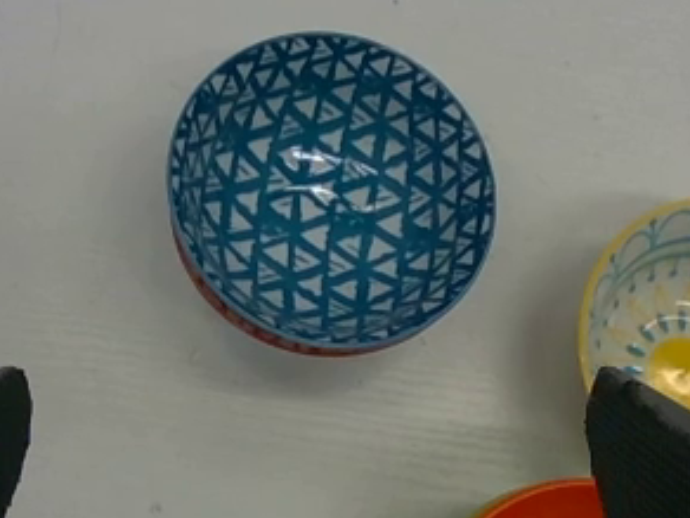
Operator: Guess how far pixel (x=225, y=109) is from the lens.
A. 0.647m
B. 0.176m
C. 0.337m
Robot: C
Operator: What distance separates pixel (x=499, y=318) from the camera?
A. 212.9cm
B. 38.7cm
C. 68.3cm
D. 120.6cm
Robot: B
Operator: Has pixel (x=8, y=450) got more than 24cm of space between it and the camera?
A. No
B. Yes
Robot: A
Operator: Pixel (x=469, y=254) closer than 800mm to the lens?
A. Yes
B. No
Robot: A
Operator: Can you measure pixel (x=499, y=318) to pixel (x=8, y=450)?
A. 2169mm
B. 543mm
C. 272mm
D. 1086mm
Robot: C
